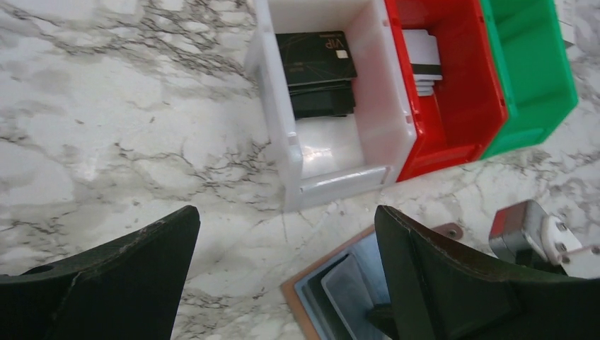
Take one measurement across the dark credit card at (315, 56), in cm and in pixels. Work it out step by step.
Real size ≈ 5.1 cm
Opposite edges: (313, 33), (319, 82)
Size in the image = √((319 − 313)² + (82 − 33)²) = 49 px
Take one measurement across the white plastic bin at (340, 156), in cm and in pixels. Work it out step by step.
Real size ≈ 13.0 cm
Opposite edges: (263, 108), (400, 74)
Size in the image = √((400 − 263)² + (108 − 74)²) = 141 px
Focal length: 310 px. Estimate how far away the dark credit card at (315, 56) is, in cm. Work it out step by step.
Depth = focal length × real size ÷ size in the image = 310 × 5.1 ÷ 49 = 32.3 cm
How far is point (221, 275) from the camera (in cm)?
28.0
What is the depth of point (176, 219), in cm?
12.2
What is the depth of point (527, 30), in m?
0.377
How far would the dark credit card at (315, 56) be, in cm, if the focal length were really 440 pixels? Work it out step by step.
Depth = focal length × real size ÷ size in the image = 440 × 5.1 ÷ 49 = 45.8 cm
